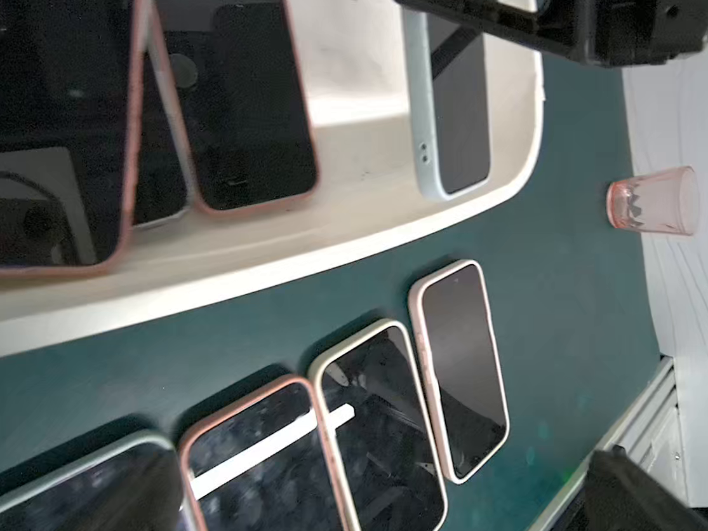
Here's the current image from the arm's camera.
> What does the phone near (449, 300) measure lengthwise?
15.2cm.
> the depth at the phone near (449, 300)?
32.6cm.
